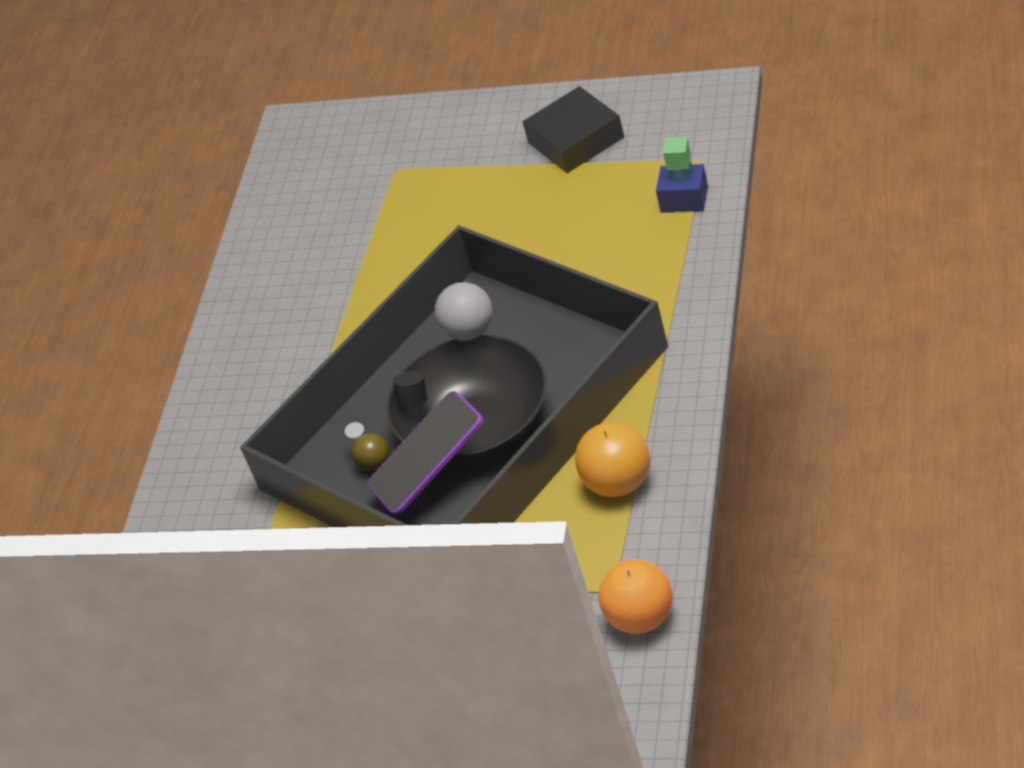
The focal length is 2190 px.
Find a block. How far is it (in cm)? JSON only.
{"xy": [682, 191], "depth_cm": 265.6}
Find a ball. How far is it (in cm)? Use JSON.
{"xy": [463, 311], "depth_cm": 248.8}
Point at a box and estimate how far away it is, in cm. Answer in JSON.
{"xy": [573, 129], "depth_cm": 277.4}
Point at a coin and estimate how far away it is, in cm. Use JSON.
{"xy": [354, 430], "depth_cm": 248.6}
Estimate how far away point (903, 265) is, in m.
3.549
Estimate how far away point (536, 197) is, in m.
2.760
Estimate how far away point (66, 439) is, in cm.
370.1
